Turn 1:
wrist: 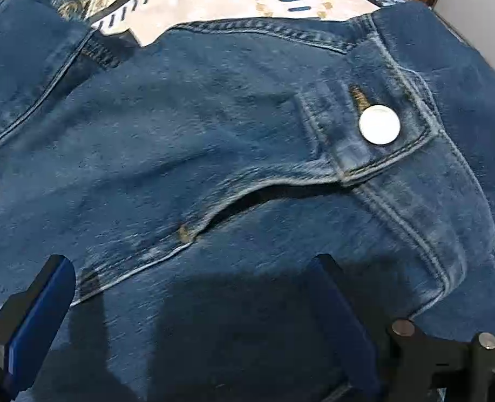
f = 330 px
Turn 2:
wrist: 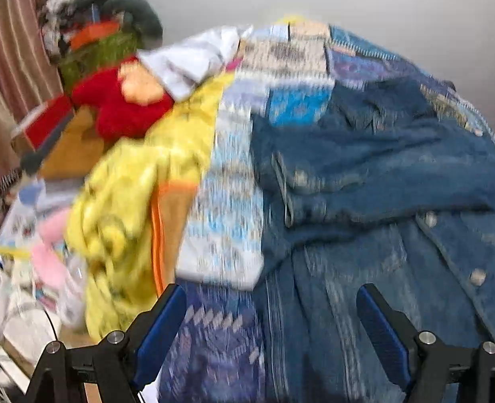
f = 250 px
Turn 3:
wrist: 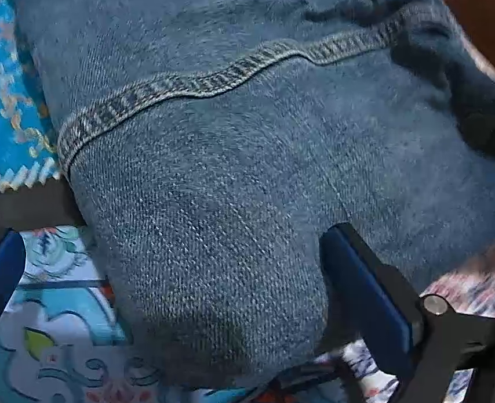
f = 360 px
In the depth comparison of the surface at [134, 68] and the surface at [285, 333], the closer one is the surface at [285, 333].
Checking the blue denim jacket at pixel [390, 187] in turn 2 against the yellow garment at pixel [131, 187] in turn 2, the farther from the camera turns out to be the blue denim jacket.
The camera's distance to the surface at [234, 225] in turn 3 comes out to 11 cm.
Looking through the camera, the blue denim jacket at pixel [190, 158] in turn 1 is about 15 cm away.
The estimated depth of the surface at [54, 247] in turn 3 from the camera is 16 cm.
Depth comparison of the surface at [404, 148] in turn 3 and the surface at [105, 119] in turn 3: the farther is the surface at [404, 148] in turn 3.
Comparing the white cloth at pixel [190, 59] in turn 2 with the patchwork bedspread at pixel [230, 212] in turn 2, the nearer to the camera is the patchwork bedspread.
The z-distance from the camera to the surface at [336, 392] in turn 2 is 14 cm.
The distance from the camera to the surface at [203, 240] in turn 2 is 26 cm.
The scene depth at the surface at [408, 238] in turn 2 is 23 cm.
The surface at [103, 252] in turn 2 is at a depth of 20 cm.
